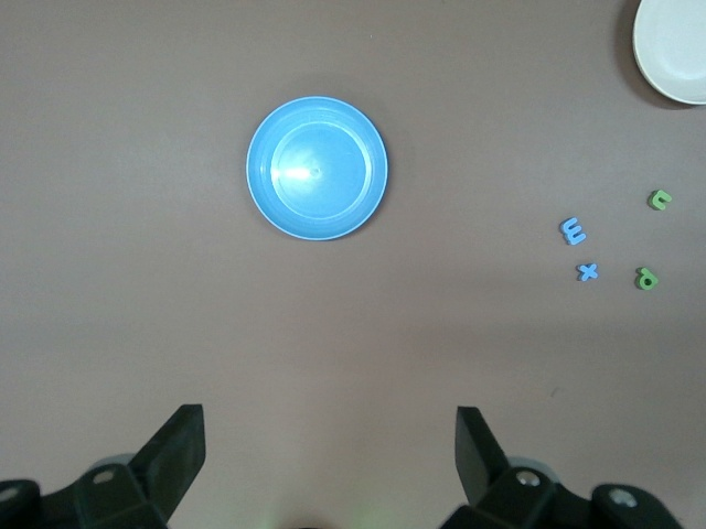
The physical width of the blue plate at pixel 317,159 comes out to 0.199 m.
